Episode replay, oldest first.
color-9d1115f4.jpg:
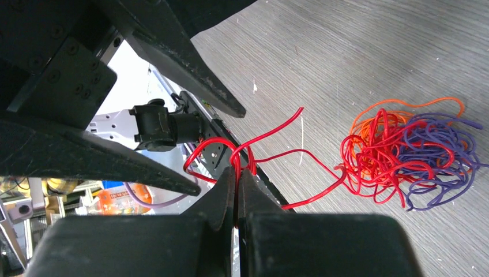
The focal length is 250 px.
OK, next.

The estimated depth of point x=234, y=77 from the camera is forty-five centimetres.
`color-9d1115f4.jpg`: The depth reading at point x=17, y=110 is ten centimetres.
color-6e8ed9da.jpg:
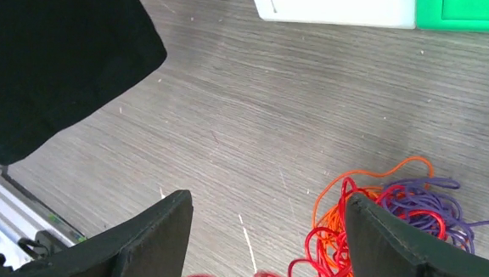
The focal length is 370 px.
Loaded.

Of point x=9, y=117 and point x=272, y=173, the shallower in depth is point x=9, y=117.
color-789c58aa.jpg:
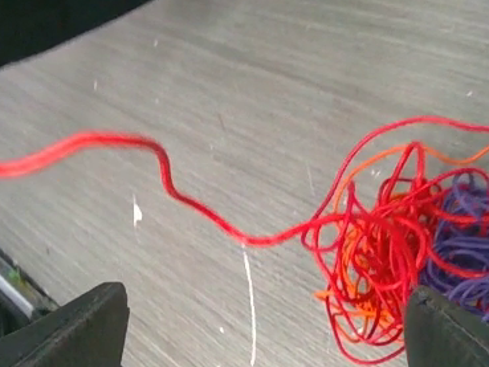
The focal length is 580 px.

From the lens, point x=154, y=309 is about thirty-nine centimetres away.
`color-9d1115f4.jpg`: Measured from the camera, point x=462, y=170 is twenty-one centimetres away.
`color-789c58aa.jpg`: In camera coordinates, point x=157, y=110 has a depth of forty-three centimetres.
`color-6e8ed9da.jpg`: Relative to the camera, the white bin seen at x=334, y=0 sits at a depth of twenty-five centimetres.
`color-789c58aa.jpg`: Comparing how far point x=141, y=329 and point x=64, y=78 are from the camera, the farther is point x=64, y=78.
